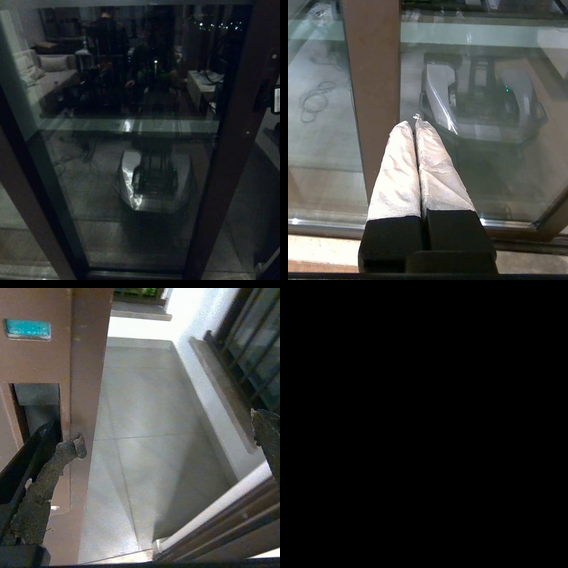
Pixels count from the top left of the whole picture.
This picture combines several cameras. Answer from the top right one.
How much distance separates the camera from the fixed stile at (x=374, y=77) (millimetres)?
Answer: Around 395 millimetres.
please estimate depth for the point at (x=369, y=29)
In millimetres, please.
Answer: Around 340 millimetres.
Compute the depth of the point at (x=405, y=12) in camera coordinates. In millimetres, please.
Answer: Around 385 millimetres.
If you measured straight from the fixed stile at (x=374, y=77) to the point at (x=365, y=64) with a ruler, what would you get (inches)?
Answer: Around 1.0 inches.
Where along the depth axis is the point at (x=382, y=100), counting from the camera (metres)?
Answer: Around 0.431 metres.
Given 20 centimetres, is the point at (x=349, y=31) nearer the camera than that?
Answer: No.
